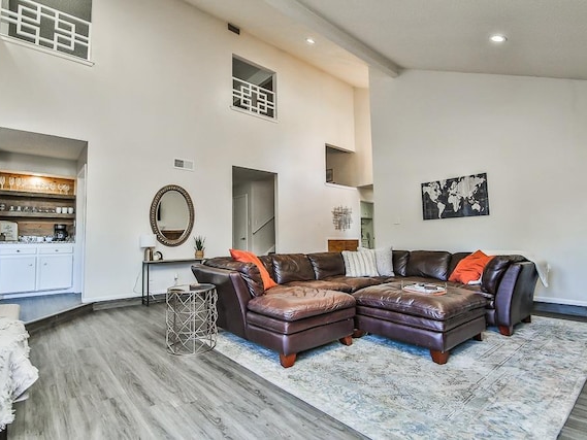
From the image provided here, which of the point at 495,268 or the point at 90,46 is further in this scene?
the point at 90,46

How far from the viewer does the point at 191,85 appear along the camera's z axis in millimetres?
5875

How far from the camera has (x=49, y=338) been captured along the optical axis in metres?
3.32

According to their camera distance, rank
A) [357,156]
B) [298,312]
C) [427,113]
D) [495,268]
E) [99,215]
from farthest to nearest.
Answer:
[357,156]
[427,113]
[99,215]
[495,268]
[298,312]

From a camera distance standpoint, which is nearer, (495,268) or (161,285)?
(495,268)

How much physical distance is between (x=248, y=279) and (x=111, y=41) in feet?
14.8

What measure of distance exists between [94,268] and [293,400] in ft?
12.9

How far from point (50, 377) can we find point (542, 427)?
322 centimetres

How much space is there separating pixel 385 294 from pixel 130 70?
16.7 ft

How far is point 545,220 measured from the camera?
4.60 meters

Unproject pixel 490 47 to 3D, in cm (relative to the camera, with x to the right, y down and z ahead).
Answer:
(244, -214, 415)

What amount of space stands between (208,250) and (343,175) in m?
4.88

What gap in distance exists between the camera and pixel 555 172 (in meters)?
4.54

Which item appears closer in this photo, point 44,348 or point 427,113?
point 44,348

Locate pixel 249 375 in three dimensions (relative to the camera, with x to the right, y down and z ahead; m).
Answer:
(-0.34, 1.18, 2.45)

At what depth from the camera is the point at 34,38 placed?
436 centimetres

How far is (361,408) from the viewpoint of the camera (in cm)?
198

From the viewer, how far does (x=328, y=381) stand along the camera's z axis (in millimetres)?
2341

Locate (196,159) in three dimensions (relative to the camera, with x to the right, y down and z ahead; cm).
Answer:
(-177, -111, 588)

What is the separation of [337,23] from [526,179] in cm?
346

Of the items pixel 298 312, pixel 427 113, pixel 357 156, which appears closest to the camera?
pixel 298 312

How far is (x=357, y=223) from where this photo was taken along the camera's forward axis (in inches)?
356

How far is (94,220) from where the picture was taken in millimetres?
4697
